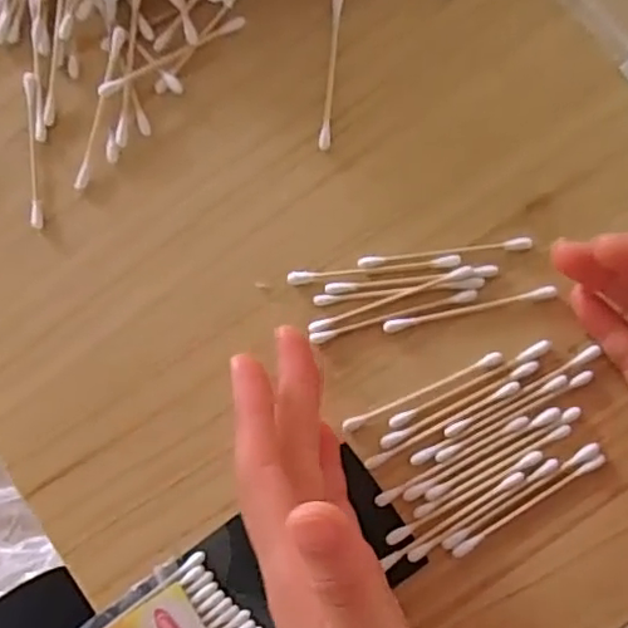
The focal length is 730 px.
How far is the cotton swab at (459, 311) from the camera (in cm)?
30.2
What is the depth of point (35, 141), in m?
0.327
